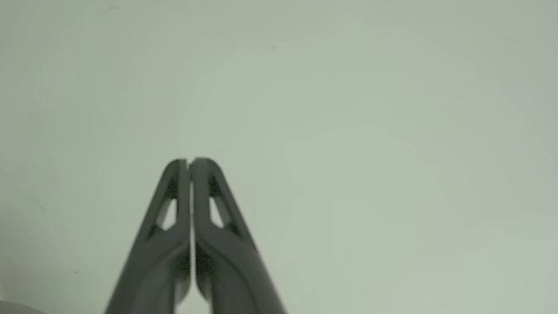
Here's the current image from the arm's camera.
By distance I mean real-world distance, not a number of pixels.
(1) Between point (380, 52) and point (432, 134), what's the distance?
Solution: 18.1cm
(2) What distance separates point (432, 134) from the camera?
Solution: 77.9cm
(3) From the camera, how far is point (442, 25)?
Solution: 67.3cm
